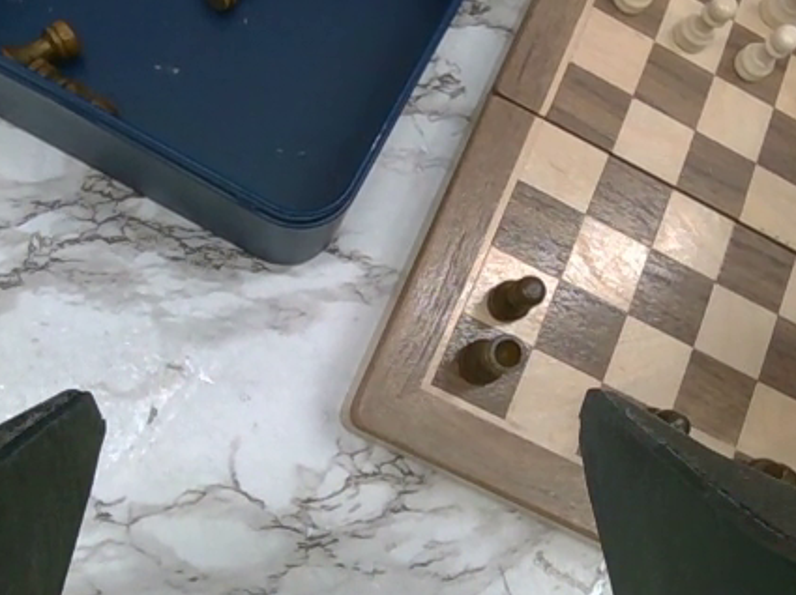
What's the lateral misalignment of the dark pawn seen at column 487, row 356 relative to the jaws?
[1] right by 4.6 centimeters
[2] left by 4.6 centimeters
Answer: 1
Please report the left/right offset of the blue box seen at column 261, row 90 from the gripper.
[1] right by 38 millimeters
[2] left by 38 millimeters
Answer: 2
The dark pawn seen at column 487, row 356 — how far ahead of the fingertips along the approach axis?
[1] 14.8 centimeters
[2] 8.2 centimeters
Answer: 2
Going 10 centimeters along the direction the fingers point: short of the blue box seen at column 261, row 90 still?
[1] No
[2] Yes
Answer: 2
